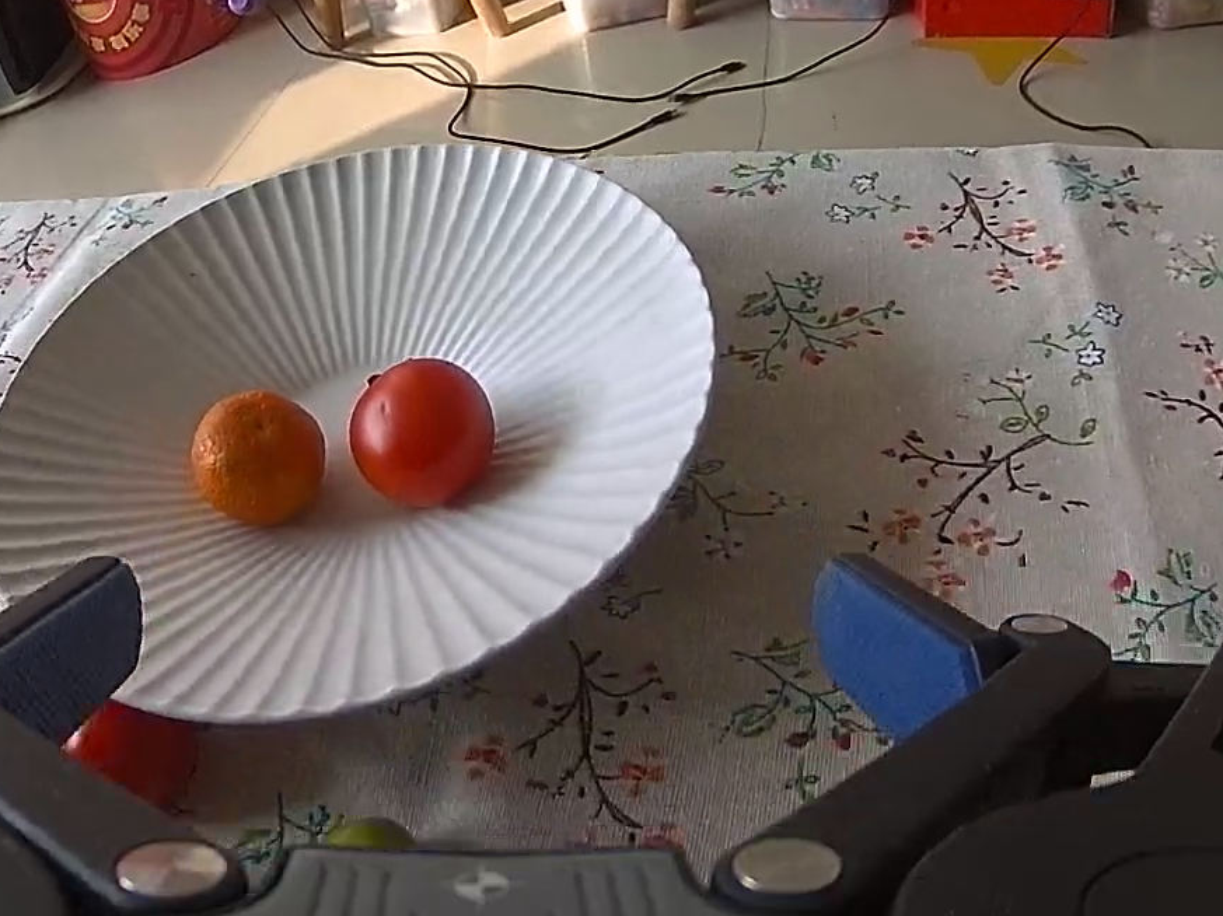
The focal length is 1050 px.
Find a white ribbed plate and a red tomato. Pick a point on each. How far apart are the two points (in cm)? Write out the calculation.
White ribbed plate: pixel (503, 264), depth ~ 31.9 cm
Red tomato: pixel (418, 429), depth ~ 26.1 cm
Gap in the image plane ~ 5.0 cm
Depth gap = 31.9 - 26.1 = 5.8 cm
Total distance = sqrt(gap in the image plane**2 + depth gap**2) = sqrt(5.0**2 + 5.8**2) = 7.7 cm
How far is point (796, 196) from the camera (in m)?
0.343
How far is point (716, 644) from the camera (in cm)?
23.1
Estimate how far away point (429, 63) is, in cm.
120.8
